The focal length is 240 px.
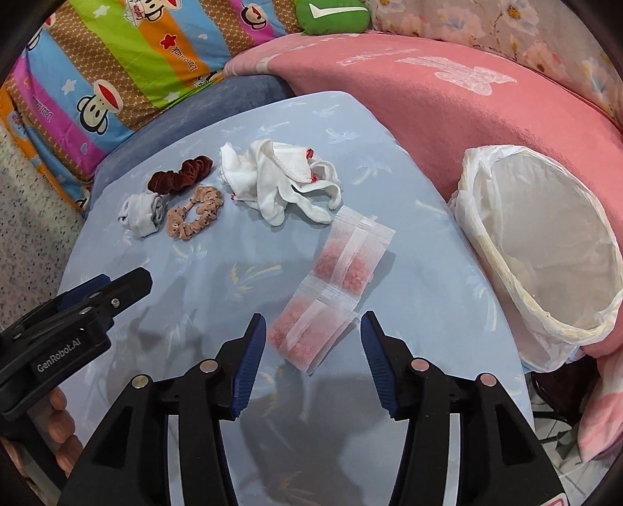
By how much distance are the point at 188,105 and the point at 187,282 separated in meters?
0.802

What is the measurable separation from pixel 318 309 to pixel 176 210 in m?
0.210

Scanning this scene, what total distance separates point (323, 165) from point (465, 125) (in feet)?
0.814

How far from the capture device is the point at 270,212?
0.194m

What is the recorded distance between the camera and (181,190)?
286mm

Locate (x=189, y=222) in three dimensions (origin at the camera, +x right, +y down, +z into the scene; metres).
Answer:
(-0.141, -0.044, 0.247)

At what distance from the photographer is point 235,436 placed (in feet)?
0.410

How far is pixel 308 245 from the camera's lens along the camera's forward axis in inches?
7.68

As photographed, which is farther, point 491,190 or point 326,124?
point 326,124

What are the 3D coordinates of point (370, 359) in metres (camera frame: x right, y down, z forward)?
(0.025, 0.044, 0.100)

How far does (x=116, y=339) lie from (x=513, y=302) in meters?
0.363

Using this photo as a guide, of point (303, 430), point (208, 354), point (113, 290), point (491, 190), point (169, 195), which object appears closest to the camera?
point (113, 290)

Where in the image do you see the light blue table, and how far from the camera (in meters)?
[428, 280], 0.158 meters

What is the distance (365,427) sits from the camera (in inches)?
4.61

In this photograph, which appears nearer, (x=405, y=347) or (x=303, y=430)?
(x=405, y=347)

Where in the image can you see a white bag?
[545,253]

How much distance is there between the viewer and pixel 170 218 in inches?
9.38

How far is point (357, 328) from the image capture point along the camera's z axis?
15.3 centimetres

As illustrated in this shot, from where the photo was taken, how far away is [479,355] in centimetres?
12.2
